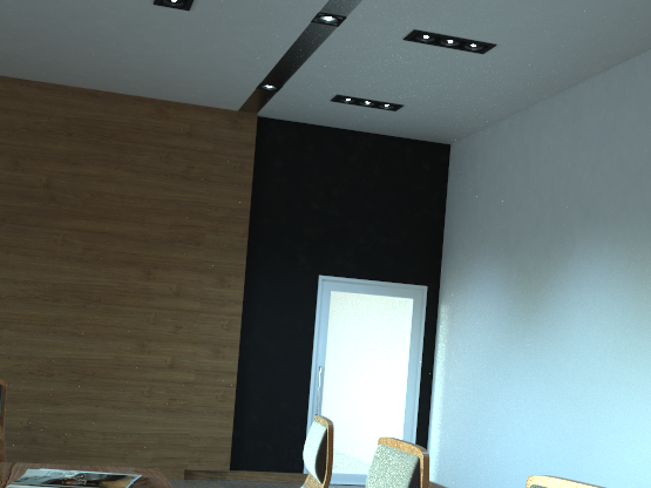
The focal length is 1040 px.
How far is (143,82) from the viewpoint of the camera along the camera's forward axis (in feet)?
32.5

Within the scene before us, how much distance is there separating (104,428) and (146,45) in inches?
147

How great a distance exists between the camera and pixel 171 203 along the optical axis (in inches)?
411

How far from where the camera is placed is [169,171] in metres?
10.5

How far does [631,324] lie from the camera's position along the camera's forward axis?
7.29 meters

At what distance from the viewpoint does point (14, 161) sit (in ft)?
33.1

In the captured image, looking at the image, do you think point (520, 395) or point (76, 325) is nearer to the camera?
point (520, 395)

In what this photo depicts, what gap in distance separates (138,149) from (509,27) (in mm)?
4376

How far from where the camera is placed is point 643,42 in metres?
7.40

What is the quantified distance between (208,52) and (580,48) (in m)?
2.98

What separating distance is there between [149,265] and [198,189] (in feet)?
2.96

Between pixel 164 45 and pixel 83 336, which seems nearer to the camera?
pixel 164 45

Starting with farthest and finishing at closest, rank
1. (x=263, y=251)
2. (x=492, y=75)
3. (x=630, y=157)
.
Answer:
(x=263, y=251) → (x=492, y=75) → (x=630, y=157)

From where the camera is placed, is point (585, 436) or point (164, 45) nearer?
point (585, 436)

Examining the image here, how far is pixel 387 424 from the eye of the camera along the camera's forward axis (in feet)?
35.8

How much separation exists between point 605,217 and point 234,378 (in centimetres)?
429

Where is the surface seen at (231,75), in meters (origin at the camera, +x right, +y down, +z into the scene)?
(-0.81, -1.46, 9.35)

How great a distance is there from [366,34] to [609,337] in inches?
113

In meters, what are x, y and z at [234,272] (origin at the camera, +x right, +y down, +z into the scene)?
(-0.91, 0.29, 10.52)

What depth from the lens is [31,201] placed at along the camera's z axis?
1010cm

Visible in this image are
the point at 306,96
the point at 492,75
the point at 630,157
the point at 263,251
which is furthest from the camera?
the point at 263,251

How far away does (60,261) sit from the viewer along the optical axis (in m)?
10.1

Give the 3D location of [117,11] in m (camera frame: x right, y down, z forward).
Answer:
(-1.50, -1.67, 7.86)
